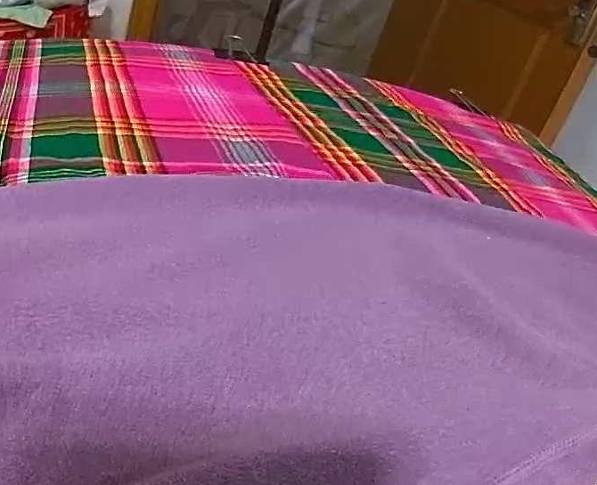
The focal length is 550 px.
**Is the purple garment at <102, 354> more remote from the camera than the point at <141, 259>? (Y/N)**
N.

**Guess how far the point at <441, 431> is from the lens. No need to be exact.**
16 centimeters.

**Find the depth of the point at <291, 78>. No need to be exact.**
47 centimeters.

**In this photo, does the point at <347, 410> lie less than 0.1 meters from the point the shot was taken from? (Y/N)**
N.

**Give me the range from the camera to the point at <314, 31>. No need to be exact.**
186 centimeters.

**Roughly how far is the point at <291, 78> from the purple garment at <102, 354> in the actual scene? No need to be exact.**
37 centimeters.

